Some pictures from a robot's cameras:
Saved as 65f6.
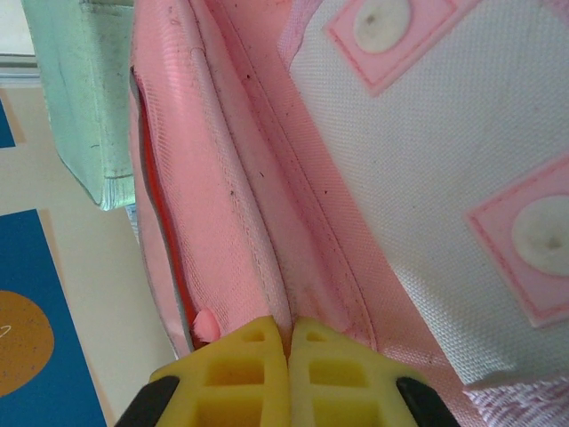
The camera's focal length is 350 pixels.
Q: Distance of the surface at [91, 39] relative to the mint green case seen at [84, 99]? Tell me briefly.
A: Roughly 6.2 cm.
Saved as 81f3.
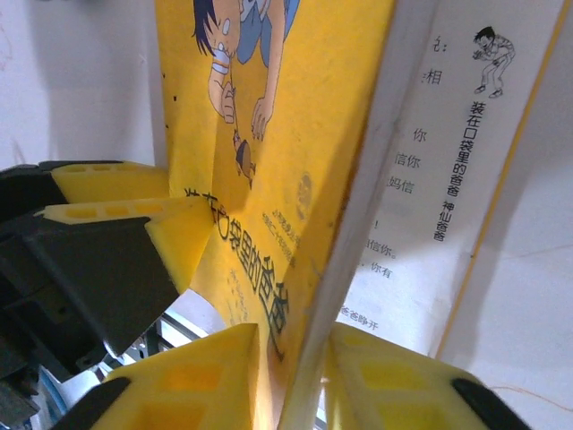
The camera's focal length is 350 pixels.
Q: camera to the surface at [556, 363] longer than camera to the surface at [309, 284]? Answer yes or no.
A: yes
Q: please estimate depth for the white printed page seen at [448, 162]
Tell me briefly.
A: Estimated at 11.0 cm.
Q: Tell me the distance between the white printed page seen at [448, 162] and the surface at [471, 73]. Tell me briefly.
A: About 2.6 cm apart.
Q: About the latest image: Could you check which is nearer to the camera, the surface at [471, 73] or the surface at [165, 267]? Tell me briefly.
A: The surface at [471, 73] sits closer.
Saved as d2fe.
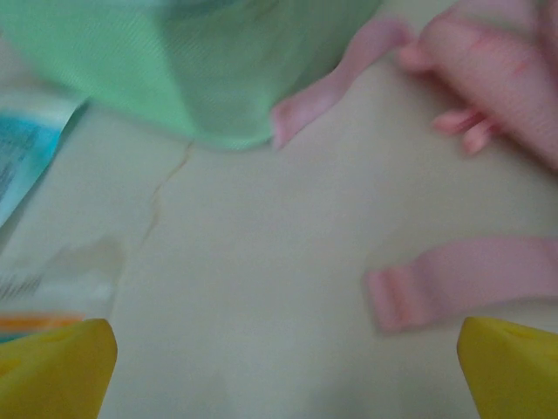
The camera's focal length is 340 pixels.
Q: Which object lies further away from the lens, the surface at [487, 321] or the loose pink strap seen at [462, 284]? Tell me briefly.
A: The loose pink strap seen at [462, 284] sits farther back.
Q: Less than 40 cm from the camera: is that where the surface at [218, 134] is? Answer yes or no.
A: yes
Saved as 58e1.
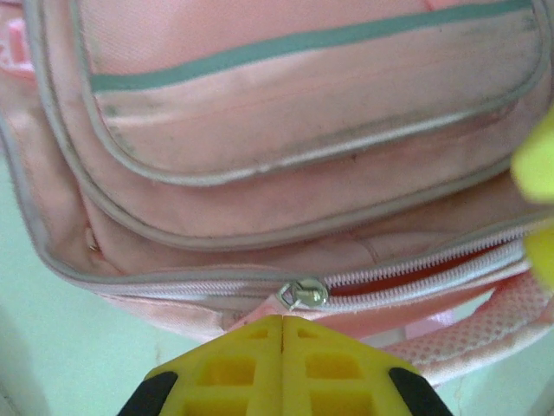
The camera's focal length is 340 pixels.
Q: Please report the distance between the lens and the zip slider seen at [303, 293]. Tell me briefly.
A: Depth: 12.0 cm.
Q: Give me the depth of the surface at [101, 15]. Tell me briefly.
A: 16.6 cm.
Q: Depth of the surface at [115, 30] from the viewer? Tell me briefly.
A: I'd estimate 16.3 cm.
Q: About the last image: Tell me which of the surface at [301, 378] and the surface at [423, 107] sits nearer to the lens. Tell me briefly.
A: Should be the surface at [301, 378].
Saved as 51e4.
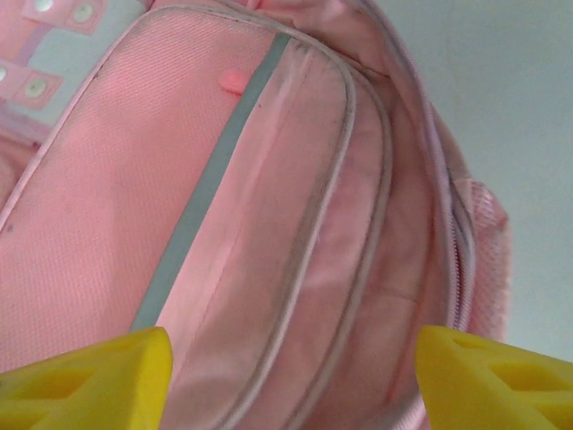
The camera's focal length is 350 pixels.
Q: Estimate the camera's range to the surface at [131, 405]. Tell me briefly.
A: Depth: 7.3 cm.
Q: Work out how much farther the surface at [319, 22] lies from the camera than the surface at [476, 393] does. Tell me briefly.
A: The surface at [319, 22] is 14.8 cm farther back.
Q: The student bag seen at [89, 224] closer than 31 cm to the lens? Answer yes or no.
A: yes
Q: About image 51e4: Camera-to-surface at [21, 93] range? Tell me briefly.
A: Around 21.7 cm.
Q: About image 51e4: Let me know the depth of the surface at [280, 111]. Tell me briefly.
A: It's about 17.6 cm away.
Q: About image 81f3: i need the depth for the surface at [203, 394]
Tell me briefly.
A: It's 6.0 cm away.
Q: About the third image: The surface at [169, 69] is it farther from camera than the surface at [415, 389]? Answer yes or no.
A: yes
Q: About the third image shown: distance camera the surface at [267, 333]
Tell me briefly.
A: Roughly 14.1 cm from the viewpoint.
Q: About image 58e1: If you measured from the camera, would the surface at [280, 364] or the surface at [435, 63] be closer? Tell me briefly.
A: Pretty sure it's the surface at [280, 364].
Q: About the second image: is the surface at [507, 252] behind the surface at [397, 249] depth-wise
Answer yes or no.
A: no
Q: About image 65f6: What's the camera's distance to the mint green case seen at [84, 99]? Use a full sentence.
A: The mint green case seen at [84, 99] sits about 33.1 cm away.
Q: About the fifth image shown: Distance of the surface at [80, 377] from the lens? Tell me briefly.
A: The camera is 7.1 cm from the surface at [80, 377].
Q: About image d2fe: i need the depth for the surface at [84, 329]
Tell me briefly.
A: The depth is 8.4 cm.
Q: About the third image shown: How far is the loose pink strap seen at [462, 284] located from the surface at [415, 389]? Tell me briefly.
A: 4.4 cm
